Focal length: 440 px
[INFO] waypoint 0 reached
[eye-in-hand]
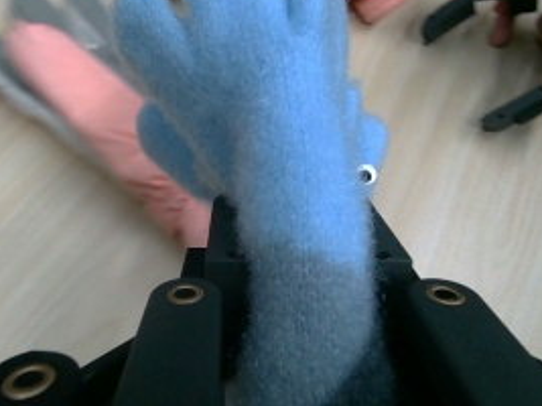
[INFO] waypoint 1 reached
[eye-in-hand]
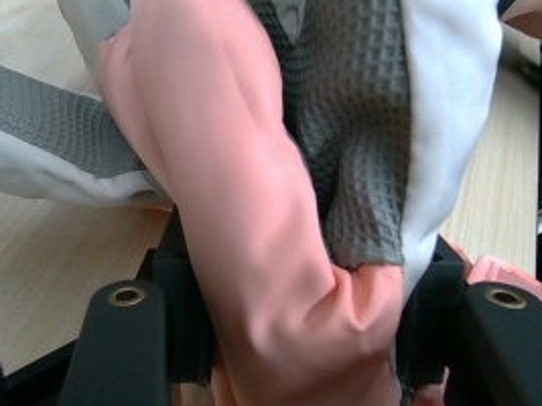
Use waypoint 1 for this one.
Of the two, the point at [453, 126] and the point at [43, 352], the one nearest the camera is the point at [453, 126].
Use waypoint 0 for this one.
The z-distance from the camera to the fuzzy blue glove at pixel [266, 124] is 85mm.
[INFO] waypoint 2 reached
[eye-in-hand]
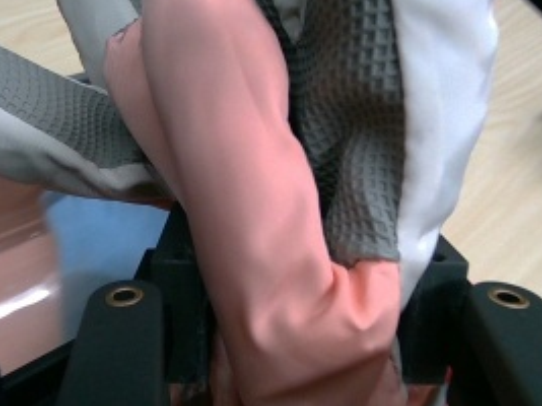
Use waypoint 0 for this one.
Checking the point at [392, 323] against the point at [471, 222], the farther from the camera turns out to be the point at [471, 222].
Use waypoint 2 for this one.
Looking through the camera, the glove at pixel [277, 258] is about 66mm away.
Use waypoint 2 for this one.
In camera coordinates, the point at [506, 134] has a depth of 439mm.
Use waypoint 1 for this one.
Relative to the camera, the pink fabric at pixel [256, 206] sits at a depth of 65mm.
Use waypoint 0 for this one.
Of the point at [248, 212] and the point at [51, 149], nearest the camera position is the point at [248, 212].
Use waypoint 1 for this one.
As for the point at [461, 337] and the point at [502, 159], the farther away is the point at [502, 159].
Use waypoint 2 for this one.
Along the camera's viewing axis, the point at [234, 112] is 62mm out.
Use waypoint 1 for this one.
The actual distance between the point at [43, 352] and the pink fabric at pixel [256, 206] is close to 88mm.
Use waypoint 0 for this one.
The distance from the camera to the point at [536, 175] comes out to 302mm.
